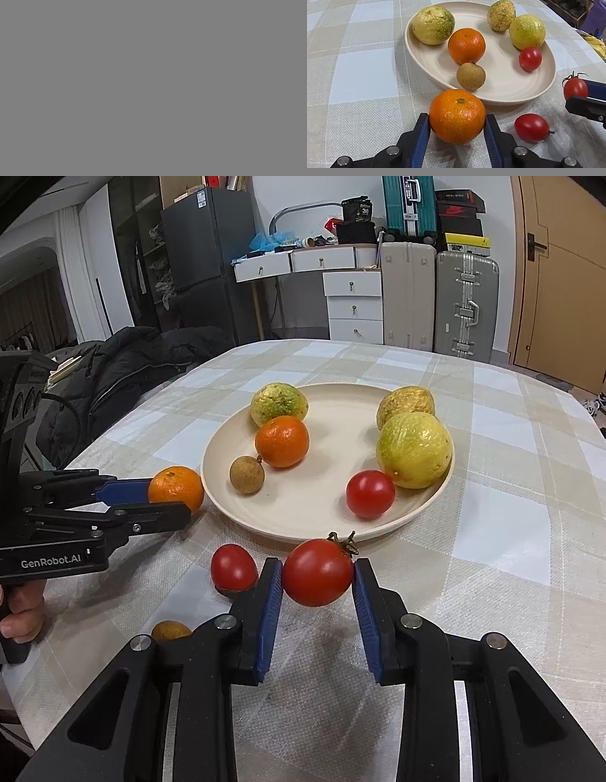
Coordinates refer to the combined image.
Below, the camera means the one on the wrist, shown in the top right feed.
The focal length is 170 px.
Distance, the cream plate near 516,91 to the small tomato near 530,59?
~46 mm.
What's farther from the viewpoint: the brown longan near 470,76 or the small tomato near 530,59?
The small tomato.
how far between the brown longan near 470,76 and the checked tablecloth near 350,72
~131 mm.
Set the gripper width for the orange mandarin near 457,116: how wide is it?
~39 mm.
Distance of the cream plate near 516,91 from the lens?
~182 mm.
